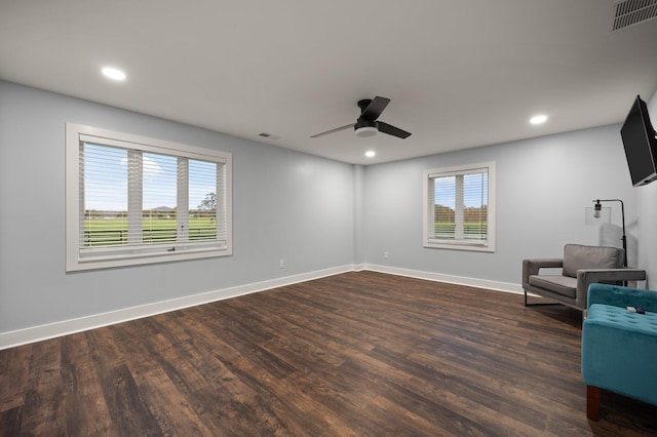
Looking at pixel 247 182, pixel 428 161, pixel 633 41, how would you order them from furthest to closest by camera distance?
pixel 428 161, pixel 247 182, pixel 633 41

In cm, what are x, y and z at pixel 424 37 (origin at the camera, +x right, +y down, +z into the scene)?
(71, -135, 203)

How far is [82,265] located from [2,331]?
0.82 meters

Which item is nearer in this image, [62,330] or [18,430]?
[18,430]

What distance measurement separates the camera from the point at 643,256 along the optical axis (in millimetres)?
3223

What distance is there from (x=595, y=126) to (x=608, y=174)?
0.73 m

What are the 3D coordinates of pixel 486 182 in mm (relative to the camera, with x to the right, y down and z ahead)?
(2915, -674, 5043)

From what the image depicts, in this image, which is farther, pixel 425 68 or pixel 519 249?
pixel 519 249

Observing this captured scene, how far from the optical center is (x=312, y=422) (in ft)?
5.48

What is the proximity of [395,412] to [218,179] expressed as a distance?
12.8ft

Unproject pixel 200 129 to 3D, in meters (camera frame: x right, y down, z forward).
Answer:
(-1.93, -1.34, 4.11)

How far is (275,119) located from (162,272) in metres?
2.59

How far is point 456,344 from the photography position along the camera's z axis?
2.72 metres

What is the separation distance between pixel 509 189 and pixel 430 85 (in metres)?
3.00

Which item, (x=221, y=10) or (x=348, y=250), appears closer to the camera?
(x=221, y=10)

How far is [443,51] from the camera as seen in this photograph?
2205 mm

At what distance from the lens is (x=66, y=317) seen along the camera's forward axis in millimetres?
2998

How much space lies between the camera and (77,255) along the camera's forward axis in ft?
9.99

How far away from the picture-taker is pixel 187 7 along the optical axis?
1.75 m

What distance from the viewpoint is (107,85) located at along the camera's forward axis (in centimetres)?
278

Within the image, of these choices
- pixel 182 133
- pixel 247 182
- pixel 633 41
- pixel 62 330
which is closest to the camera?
pixel 633 41

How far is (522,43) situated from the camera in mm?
2094

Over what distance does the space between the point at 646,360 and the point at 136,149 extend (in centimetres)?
503
